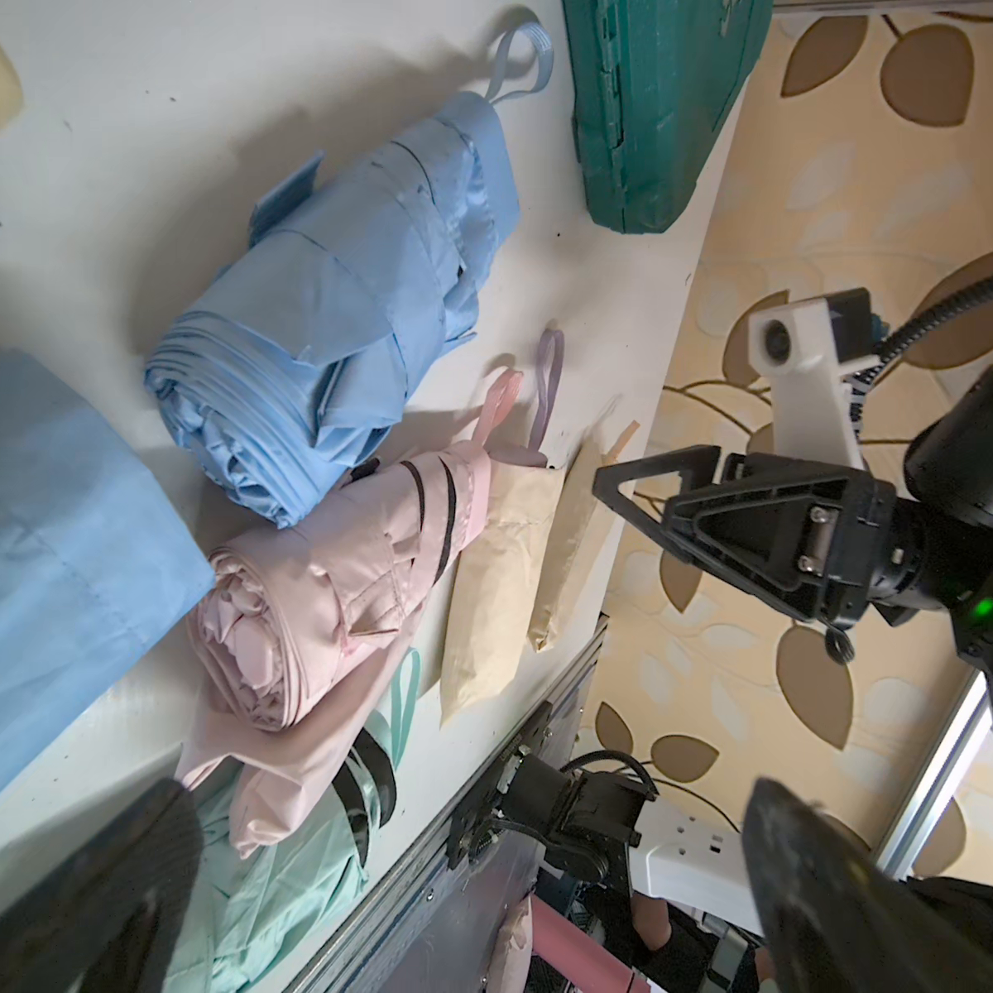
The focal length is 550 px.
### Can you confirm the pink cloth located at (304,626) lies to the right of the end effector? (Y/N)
N

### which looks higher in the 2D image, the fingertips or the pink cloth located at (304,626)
In the 2D image, the pink cloth located at (304,626) appears higher than the fingertips.

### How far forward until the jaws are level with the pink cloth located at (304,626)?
7.7 centimeters along the approach axis.

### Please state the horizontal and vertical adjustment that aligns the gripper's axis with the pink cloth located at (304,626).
It's 5.2 centimeters left and 2.6 centimeters down in the gripper's frame.

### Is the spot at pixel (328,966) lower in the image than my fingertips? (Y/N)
Y.

